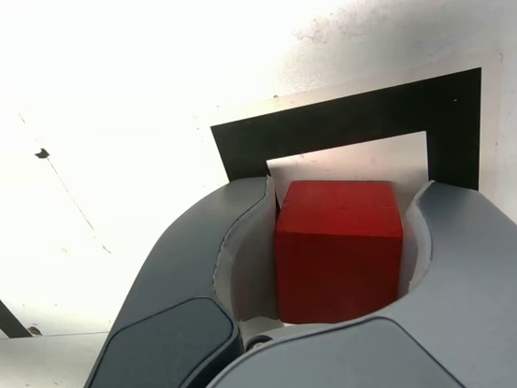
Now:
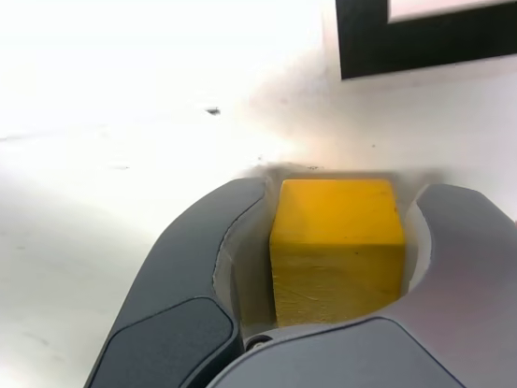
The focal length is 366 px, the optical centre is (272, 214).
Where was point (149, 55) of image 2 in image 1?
hidden
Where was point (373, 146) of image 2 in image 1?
hidden
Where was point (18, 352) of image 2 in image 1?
out of view
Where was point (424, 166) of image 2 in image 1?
hidden
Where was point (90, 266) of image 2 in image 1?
out of view
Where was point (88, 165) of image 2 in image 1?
hidden
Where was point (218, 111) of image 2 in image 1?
hidden
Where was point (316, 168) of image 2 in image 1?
hidden
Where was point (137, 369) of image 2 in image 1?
on the gripper
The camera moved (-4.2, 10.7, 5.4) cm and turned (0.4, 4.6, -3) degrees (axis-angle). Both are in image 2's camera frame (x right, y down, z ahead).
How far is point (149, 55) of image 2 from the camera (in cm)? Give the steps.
Same point in image 1: hidden, so can't triangulate
Depth ~ 14.3 cm
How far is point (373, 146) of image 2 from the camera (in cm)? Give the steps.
Same point in image 1: hidden, so can't triangulate
Depth ~ 15.3 cm
